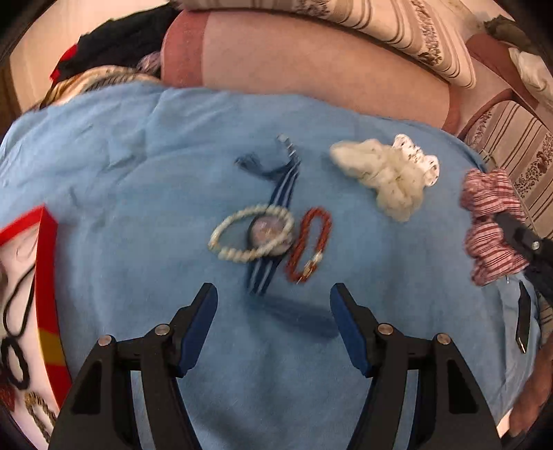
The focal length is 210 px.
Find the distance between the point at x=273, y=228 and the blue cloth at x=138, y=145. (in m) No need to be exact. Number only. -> 0.19
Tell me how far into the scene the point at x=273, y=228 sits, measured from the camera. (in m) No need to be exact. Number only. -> 0.17
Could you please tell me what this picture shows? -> It shows a dark gripper over a blue cloth with a striped strap-like item, a beaded loop, a reddish loop and some scrunchies, with cushions around the edge.
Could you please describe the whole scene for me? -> A blue cloth covers a surface bordered by pinkish and striped cushions, with a red-edged tray holding dark and light items on the left. On the cloth are a dark blue striped strap-like item, a pale beaded loop, a reddish loop and a cream scrunchie. Two dark gripper fingers reach in from the bottom, while another dark gripper on the right holds a brown scrunchie.
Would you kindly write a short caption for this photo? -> Small accessories on a blue cloth in front of a gripper.
